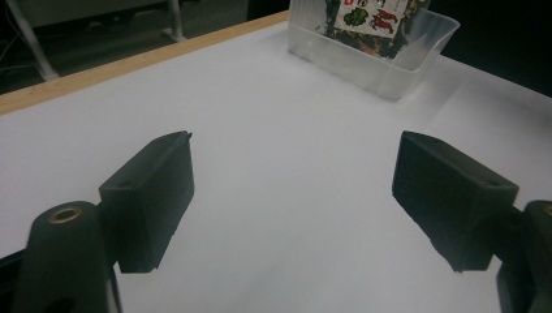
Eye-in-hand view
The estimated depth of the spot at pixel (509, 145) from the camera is 38.1 cm.
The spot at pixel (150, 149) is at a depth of 8.8 cm.
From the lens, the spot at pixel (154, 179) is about 7.5 cm away.
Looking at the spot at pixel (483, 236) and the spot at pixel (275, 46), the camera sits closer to the spot at pixel (483, 236).
